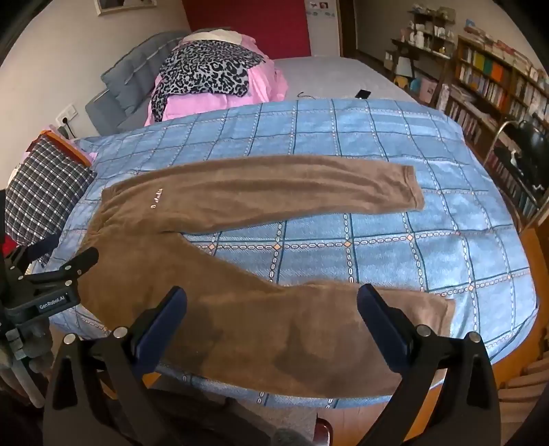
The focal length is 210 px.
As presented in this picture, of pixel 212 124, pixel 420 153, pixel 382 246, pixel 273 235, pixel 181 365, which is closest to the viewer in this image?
pixel 181 365

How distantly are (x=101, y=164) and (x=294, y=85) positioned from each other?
1441mm

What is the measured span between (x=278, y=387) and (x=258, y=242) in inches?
10.62

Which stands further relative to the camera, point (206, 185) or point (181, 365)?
point (206, 185)

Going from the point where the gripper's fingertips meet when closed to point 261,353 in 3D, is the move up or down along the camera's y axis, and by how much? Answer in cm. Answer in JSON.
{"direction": "down", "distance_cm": 15.4}

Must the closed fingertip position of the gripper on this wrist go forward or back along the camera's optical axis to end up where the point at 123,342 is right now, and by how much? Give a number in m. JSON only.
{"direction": "back", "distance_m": 0.069}

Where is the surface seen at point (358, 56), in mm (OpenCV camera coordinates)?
(1844, -3597, 3036)

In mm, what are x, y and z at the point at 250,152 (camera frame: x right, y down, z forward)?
(-60, -222, 591)

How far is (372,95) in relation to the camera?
1.15 metres

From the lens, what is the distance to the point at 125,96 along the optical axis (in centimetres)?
101.1

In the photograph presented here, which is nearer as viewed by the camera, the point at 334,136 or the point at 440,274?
the point at 440,274

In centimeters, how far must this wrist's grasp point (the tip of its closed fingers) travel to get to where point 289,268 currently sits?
23.4

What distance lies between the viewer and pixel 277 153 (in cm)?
56.9

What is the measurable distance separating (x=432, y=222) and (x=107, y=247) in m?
0.78

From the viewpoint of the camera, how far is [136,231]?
1.463 feet

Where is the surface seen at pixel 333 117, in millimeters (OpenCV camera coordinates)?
(211, -374, 621)

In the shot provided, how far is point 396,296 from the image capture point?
274 mm

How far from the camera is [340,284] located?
0.989 ft

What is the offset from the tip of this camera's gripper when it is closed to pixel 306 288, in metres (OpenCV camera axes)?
(0.053, 0.055, 0.173)

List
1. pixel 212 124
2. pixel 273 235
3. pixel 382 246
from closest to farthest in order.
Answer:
pixel 382 246 < pixel 273 235 < pixel 212 124

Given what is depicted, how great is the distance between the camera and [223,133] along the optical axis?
667 millimetres

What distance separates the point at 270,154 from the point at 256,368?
517 mm

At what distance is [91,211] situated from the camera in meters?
0.54

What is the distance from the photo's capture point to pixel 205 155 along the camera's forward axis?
2.011 feet

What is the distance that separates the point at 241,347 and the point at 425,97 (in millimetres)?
3239

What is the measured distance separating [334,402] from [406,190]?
17.71 inches

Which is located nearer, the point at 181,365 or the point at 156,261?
the point at 181,365
